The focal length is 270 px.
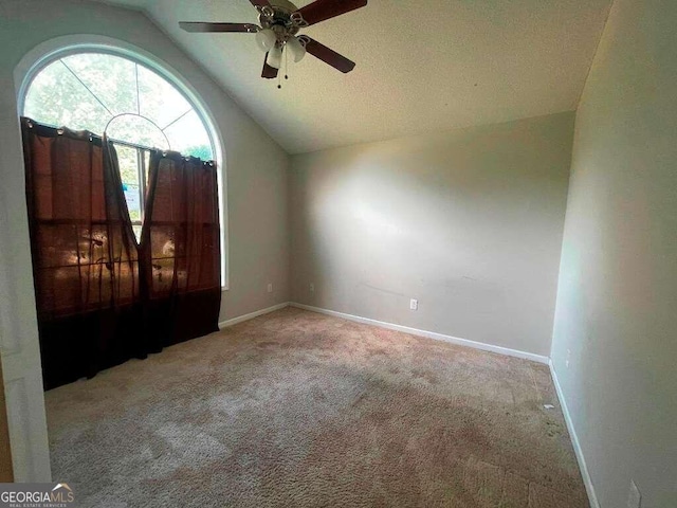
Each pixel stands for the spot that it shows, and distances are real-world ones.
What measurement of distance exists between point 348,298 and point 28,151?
3.37 meters

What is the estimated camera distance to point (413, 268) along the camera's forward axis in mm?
3363

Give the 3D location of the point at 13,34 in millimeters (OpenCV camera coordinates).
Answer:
(-2270, -1532, 1899)

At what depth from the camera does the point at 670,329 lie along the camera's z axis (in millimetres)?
827

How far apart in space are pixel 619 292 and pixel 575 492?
3.39 ft

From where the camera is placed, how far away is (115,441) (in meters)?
1.63

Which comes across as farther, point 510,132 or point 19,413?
point 510,132

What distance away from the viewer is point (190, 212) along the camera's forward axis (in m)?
3.03

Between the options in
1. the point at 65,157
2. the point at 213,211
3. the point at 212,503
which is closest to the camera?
the point at 212,503

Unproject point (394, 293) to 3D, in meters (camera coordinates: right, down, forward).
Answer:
(0.72, 0.51, 3.52)

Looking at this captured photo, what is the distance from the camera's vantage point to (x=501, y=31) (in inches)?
74.9

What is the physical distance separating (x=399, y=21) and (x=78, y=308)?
3.40 metres

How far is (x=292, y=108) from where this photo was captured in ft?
10.6

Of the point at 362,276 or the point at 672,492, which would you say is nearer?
the point at 672,492

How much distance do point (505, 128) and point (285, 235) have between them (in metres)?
3.14

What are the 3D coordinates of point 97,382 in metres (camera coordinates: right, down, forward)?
(-1.99, 1.06, 2.25)

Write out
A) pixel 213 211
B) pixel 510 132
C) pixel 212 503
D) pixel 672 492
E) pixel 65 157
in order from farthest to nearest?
pixel 213 211
pixel 510 132
pixel 65 157
pixel 212 503
pixel 672 492

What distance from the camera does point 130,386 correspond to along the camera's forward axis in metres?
2.20

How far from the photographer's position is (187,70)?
2.97m

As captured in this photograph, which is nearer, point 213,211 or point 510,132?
point 510,132

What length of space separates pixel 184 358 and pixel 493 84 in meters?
3.80

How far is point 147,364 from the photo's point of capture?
2.55 meters

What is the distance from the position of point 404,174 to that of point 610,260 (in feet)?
7.52
